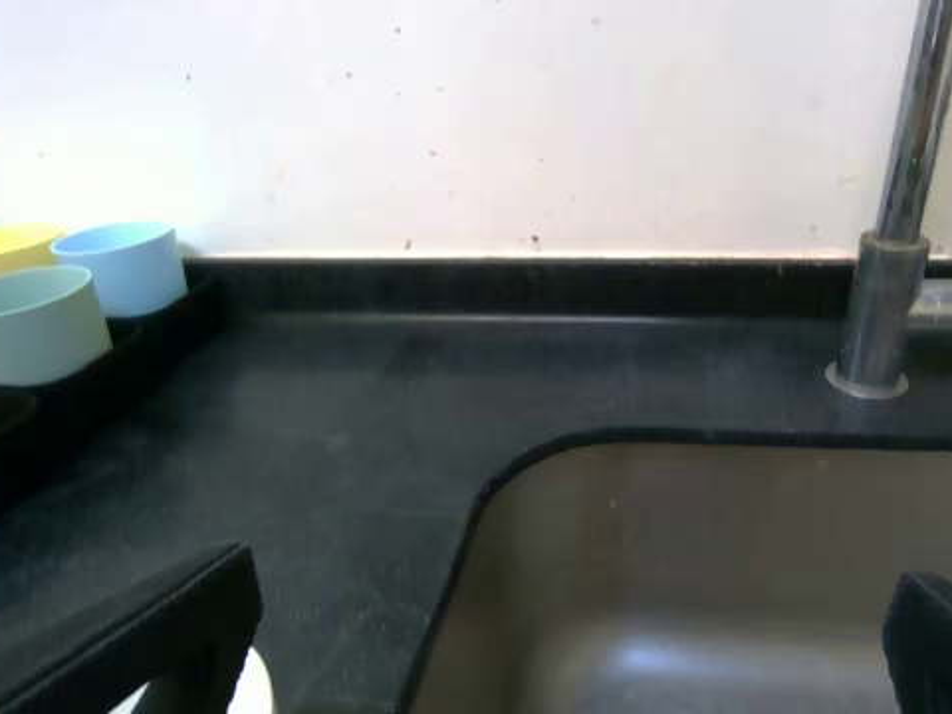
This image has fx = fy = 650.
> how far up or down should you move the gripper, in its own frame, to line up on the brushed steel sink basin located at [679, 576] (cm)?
down 23.3 centimetres
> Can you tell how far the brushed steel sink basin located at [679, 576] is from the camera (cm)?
about 40.6 centimetres
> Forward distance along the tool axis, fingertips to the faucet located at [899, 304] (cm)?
about 27.2 centimetres
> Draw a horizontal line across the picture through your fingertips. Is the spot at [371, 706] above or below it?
below
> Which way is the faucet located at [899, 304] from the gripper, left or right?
right
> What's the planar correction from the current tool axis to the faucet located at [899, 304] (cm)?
right 17.9 centimetres, down 6.8 centimetres
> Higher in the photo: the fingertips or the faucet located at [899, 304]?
the faucet located at [899, 304]
